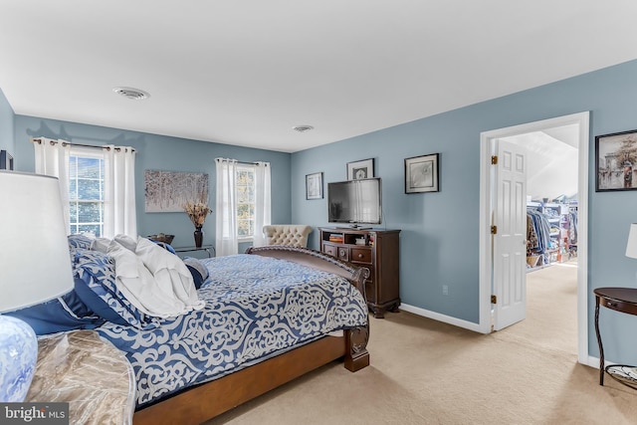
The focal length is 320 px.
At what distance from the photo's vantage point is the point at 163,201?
185 inches

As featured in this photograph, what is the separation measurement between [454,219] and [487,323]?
1180 millimetres

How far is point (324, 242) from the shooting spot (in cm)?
469

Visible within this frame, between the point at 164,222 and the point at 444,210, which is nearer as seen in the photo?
the point at 444,210

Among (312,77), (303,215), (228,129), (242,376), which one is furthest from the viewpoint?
(303,215)

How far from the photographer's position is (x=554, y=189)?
24.0ft

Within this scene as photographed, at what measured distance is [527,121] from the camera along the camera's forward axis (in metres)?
3.07

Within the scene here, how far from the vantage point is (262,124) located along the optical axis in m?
4.21

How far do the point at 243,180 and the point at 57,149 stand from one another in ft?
8.45

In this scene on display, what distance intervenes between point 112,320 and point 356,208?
329 cm

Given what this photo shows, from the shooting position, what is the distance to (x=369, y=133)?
15.5 feet

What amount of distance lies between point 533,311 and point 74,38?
5.47m

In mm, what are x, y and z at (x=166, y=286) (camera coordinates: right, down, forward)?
(-888, 431, 1846)

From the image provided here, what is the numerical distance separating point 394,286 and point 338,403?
7.33ft

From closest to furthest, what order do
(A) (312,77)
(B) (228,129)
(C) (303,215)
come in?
(A) (312,77) < (B) (228,129) < (C) (303,215)

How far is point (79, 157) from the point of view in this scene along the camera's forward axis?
411 centimetres

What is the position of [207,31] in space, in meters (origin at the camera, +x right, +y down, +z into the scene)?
(-0.71, -1.16, 2.02)

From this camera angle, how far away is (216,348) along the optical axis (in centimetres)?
184

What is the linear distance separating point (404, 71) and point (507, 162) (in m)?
1.83

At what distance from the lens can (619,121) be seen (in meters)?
2.52

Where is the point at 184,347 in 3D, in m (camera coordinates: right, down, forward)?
(-0.73, 0.74, 1.73)

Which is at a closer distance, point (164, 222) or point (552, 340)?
point (552, 340)

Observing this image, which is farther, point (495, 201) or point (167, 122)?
point (167, 122)
